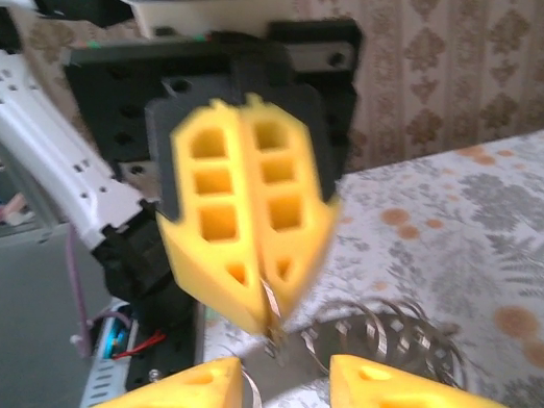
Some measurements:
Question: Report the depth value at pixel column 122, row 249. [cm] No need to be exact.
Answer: around 39 centimetres

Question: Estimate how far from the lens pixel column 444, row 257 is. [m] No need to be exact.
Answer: around 0.49 metres

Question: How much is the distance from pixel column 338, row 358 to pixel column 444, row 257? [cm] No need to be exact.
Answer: around 45 centimetres

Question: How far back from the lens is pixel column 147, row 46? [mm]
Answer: around 133 millimetres

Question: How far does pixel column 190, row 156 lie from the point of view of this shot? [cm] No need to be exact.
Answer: around 12 centimetres

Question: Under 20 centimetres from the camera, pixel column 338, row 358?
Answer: yes

